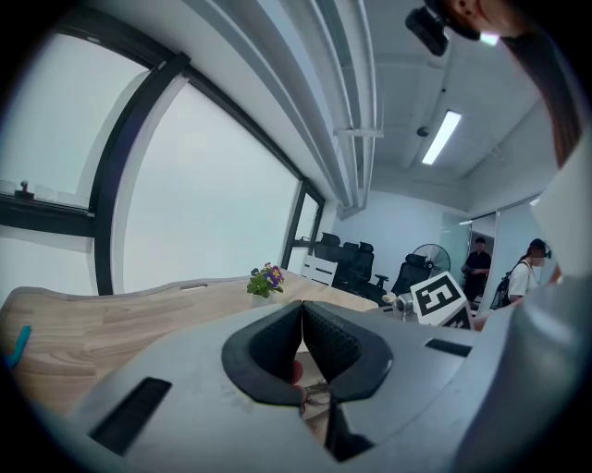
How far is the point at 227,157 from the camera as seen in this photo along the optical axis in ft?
2.769

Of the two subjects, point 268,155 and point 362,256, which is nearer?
point 268,155

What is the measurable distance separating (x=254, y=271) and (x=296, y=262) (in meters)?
1.659

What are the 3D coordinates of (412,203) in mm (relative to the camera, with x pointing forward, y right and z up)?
(2642, 2608, 717)

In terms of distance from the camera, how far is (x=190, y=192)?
0.697m

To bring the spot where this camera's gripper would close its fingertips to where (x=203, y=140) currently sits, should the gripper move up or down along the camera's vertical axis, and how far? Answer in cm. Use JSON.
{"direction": "up", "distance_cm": 63.2}

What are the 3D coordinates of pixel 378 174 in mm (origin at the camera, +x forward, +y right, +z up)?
(3048, 2014, 1523)

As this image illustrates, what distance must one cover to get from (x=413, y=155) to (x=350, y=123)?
2.602 metres

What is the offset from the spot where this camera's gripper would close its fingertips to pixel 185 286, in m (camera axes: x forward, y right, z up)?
(0.340, -0.457, -0.155)

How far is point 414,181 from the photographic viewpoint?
2645 millimetres

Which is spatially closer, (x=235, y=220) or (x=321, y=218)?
(x=235, y=220)

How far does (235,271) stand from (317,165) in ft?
4.319

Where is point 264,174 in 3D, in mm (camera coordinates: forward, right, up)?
(1204, -312, 560)

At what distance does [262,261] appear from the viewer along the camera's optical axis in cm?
148.0

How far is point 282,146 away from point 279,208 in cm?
64.8

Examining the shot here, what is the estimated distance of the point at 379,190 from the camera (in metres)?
3.001

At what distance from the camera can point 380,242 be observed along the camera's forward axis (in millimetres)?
2851

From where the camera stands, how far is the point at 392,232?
2.767 meters

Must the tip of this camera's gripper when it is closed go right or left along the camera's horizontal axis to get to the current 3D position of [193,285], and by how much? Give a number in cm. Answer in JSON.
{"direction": "left", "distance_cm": 44.4}

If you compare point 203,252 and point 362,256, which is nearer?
point 203,252

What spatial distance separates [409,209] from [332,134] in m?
2.741

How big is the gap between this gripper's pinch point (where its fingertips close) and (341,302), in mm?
723

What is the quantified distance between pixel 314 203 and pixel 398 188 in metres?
2.212

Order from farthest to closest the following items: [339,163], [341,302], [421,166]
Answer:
[421,166]
[339,163]
[341,302]

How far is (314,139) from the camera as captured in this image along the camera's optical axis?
1.180m

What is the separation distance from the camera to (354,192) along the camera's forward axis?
2360 mm

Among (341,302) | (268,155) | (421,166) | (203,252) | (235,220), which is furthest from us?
(421,166)
